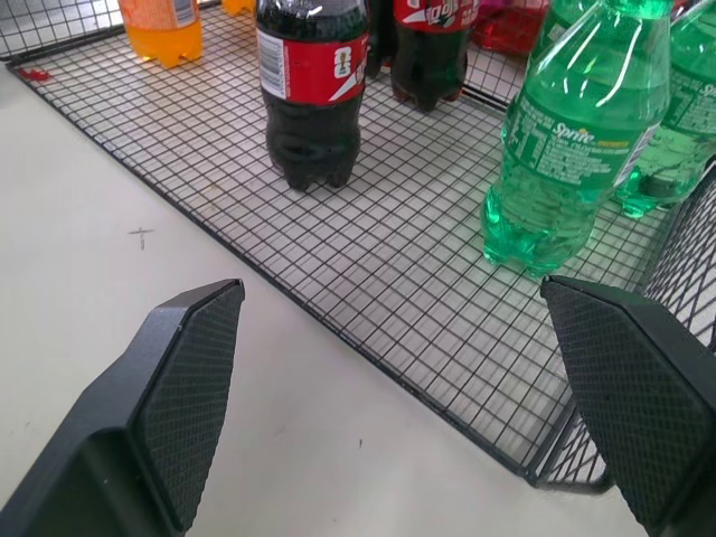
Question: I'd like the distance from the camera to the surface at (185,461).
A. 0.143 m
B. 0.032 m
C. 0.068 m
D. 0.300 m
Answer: C

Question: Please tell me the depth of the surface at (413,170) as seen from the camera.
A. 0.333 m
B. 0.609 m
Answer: A

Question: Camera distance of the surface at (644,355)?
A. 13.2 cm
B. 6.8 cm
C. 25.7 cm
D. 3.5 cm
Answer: B

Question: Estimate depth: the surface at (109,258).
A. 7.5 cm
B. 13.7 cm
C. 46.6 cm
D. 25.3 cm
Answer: D

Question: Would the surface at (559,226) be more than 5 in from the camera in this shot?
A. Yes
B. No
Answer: A

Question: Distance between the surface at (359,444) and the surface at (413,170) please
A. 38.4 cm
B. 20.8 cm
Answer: B

